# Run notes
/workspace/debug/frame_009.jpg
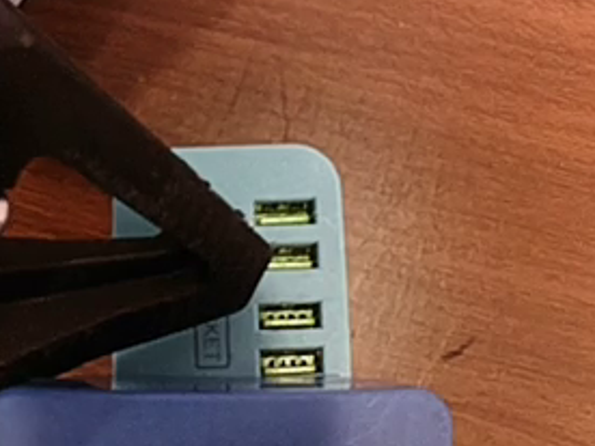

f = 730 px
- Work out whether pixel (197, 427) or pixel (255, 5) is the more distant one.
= pixel (255, 5)
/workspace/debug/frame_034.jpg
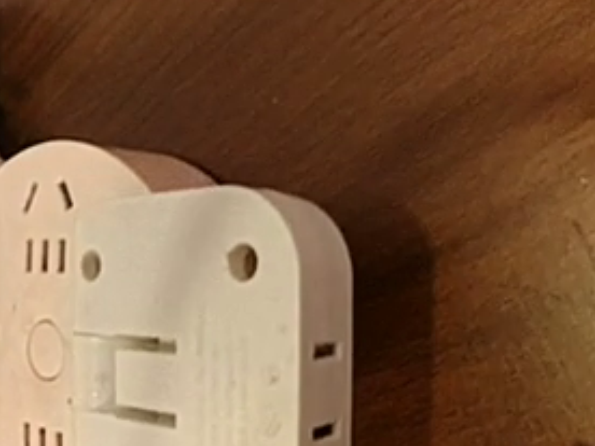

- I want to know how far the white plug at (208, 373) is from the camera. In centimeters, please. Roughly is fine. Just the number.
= 11
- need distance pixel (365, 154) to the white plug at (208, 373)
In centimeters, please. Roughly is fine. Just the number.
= 6
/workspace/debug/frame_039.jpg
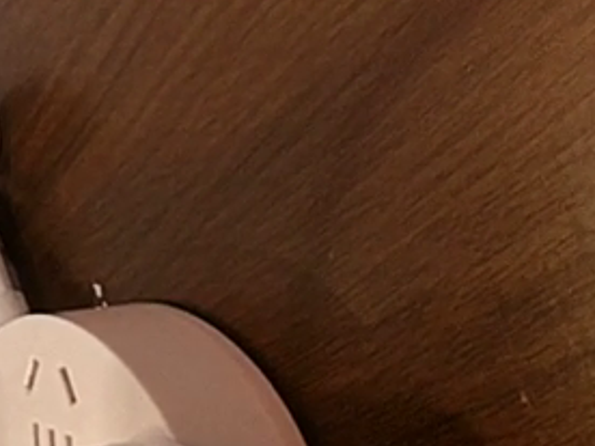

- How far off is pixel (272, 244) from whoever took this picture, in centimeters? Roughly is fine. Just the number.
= 14
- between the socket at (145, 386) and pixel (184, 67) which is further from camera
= pixel (184, 67)
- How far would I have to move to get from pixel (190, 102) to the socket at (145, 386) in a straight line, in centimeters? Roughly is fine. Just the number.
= 6
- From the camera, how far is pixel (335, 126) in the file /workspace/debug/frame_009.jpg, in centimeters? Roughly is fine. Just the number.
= 19
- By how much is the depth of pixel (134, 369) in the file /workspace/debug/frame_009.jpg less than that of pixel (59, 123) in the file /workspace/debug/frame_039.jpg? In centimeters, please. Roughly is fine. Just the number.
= 4
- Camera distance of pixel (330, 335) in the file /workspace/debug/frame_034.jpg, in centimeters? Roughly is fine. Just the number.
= 11
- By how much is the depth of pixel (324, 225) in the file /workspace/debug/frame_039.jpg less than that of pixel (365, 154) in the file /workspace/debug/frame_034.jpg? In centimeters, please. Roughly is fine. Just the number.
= 2
